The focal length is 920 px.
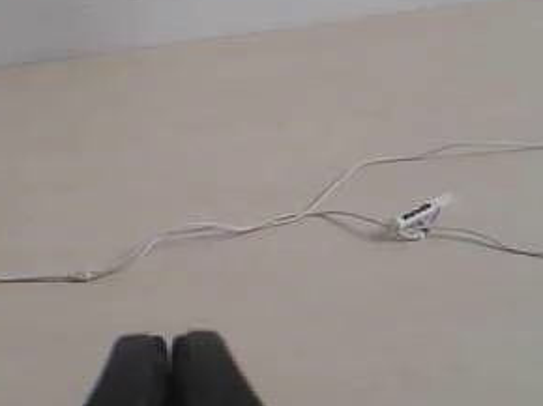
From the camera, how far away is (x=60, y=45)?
2.373 ft

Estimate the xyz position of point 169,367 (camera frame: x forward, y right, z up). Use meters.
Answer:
(0.106, -0.012, -0.019)

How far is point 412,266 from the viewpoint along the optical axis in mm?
456

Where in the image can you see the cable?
(175, 231)

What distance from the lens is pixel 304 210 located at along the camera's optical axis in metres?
0.51

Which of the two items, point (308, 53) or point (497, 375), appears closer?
point (497, 375)

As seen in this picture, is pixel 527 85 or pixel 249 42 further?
pixel 249 42

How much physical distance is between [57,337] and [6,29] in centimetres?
35.6

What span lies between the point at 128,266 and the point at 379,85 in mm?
229

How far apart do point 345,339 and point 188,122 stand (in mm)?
240

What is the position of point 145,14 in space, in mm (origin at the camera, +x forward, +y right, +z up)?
(706, -98, 147)

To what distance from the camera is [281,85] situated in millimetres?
640

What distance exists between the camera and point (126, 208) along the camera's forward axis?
53.1 centimetres

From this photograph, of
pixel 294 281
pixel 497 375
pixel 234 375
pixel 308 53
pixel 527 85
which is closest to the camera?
pixel 234 375

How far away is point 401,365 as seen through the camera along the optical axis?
403mm

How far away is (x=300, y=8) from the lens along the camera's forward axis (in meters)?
0.70

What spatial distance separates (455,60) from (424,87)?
0.133 ft

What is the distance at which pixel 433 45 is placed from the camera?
2.158 feet
